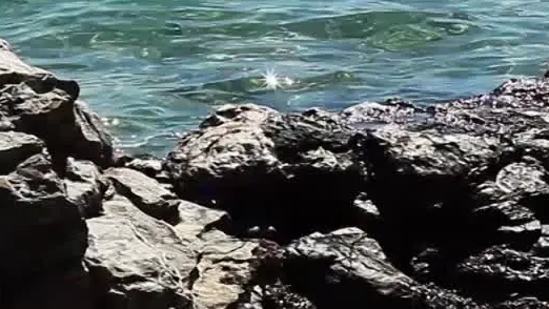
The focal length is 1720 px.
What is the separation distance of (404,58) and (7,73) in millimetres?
7582

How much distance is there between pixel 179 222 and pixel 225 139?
1.11 m

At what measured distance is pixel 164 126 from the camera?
13708mm

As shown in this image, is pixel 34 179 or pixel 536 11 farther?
pixel 536 11

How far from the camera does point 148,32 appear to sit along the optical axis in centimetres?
1686

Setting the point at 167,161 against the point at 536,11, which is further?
the point at 536,11

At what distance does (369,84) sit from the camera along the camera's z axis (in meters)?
14.7

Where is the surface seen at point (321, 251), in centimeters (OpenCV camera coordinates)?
(25, 52, 928)

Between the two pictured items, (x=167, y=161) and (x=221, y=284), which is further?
(x=167, y=161)

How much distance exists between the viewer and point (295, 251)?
929 cm

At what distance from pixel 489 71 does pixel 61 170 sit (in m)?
7.23

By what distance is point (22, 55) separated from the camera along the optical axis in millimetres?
16205

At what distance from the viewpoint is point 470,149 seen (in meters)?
10.1

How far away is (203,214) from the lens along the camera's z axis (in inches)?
369

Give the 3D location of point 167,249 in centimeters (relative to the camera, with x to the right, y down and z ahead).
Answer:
(-52, 47, 845)

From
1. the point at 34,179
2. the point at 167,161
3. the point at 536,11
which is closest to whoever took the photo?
the point at 34,179

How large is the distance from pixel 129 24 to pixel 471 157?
7.66 m

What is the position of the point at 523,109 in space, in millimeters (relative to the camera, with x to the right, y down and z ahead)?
(1728, -311, 12020)

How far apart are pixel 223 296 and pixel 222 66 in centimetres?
736

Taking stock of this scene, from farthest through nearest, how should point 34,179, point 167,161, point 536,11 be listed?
point 536,11 > point 167,161 > point 34,179

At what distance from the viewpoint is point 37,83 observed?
338 inches

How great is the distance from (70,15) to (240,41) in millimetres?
2232

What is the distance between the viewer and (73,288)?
25.2 ft
